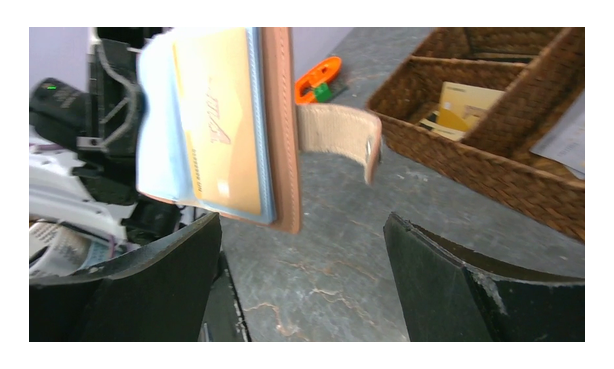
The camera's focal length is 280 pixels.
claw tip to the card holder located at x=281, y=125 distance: 5.1 cm
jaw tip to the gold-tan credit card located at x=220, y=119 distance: 6.4 cm
